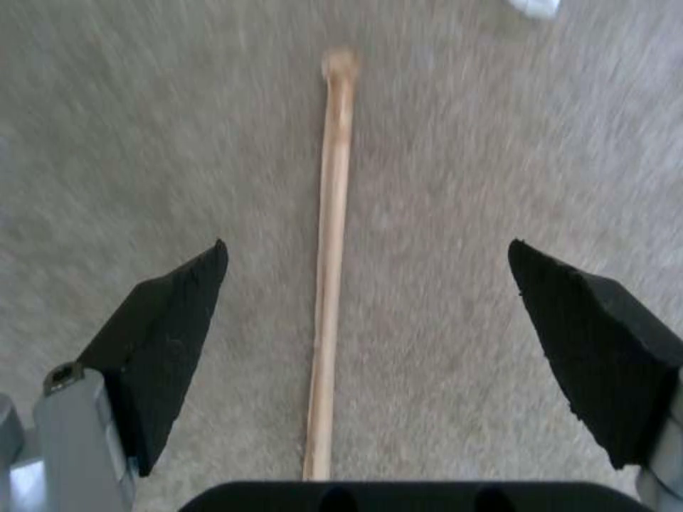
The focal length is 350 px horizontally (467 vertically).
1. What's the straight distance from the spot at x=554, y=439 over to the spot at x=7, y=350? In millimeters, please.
359 mm.
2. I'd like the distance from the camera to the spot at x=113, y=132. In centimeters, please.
21.0 cm.
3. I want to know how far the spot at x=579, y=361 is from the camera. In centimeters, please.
9.2 cm.
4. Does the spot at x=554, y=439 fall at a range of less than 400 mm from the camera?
Yes.
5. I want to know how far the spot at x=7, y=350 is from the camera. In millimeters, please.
200 mm.
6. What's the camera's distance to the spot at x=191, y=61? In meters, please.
0.217 m.
